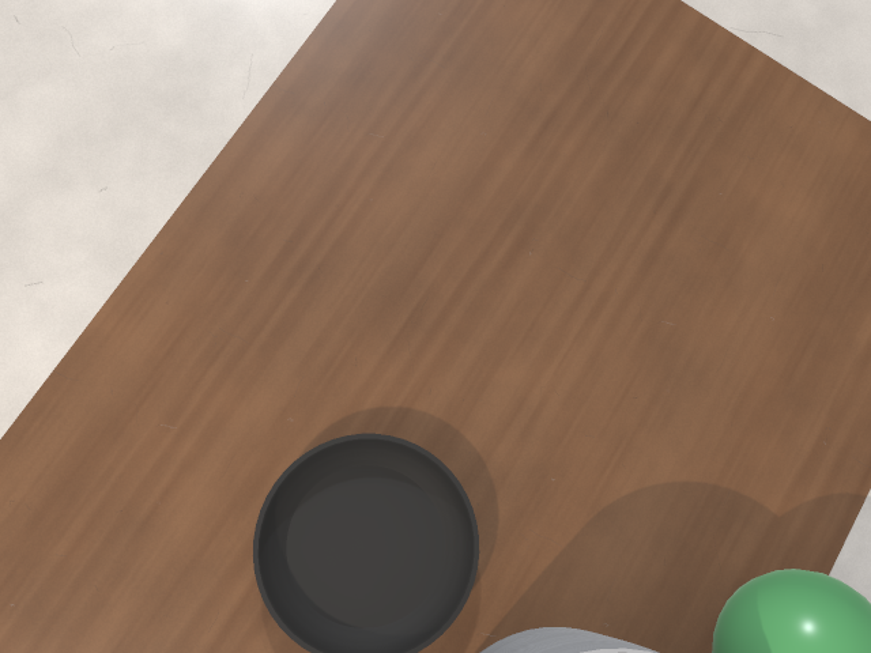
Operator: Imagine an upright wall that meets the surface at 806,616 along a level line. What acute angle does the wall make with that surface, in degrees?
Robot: 51
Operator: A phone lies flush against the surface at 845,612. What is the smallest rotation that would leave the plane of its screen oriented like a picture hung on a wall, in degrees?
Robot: 53
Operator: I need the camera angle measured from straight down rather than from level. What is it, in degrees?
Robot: 13
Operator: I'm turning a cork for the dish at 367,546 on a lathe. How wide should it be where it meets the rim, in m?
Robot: 0.081
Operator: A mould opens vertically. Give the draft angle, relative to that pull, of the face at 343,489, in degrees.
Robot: 90
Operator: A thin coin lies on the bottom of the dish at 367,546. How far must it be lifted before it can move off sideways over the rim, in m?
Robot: 0.014
